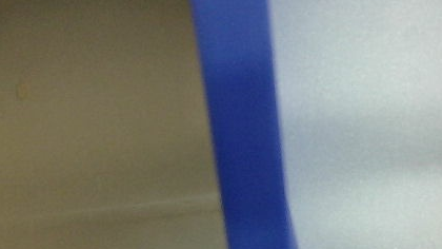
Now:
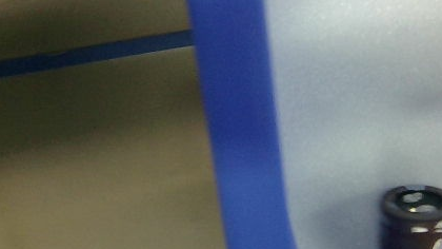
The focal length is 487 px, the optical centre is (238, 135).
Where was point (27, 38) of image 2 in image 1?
out of view
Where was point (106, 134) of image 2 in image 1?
out of view
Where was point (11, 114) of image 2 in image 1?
out of view
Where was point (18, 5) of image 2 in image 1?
out of view
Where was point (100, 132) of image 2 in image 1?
out of view
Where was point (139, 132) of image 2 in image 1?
out of view
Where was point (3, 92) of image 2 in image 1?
out of view
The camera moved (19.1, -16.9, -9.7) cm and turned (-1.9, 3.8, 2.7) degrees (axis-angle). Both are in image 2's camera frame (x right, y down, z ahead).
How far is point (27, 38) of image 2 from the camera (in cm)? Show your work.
Same point in image 1: out of view, so can't triangulate
Depth by eye ~ 28.9 cm
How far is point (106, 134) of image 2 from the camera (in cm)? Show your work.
Same point in image 1: out of view, so can't triangulate
Depth by eye ~ 31.6 cm
